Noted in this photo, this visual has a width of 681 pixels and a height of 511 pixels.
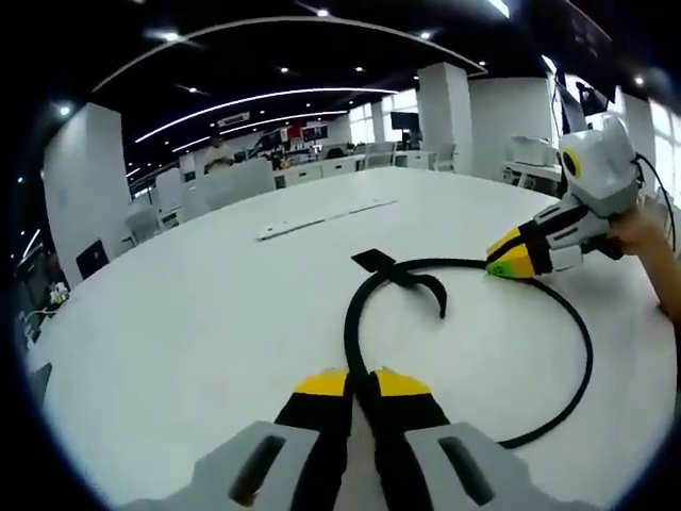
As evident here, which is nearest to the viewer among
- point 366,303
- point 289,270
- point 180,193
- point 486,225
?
point 366,303

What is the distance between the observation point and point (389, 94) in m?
4.893

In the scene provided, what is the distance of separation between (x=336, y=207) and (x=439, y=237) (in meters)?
0.260

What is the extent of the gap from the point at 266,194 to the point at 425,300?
2.766 feet

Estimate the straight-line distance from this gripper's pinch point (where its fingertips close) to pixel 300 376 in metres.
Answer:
0.045

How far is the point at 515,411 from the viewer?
3.27 inches

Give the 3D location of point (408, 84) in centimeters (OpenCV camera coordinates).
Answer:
(127.4, -445.8, 424.4)

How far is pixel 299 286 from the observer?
0.748 feet

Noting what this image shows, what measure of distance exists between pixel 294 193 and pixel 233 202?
0.384 metres

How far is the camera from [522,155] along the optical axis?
155.6cm

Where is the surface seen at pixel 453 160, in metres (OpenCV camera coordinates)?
(1.703, -1.796, 3.418)

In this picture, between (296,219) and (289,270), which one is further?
(296,219)

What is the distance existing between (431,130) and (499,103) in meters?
1.800

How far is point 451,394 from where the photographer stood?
0.107m

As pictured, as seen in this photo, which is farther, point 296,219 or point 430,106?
point 430,106

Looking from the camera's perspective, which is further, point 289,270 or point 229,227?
point 229,227

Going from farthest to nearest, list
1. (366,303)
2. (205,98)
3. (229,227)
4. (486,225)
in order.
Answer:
(205,98), (229,227), (486,225), (366,303)

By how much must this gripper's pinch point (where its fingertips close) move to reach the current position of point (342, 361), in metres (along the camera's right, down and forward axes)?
(-0.008, 0.017, 0.018)

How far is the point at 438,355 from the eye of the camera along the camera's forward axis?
0.135 metres

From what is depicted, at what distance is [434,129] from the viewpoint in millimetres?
3540

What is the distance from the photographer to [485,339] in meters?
0.137

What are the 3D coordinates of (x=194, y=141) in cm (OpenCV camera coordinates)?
(-461.9, -341.9, 439.7)

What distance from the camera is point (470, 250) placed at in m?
0.247

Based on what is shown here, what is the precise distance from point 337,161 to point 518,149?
1937 mm

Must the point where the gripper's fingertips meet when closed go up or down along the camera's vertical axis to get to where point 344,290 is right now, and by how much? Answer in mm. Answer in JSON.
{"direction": "up", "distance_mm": 24}

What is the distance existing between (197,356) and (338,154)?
3.848 m

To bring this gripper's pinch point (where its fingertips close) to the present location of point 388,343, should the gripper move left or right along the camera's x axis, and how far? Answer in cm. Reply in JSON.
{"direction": "right", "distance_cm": 2.5}
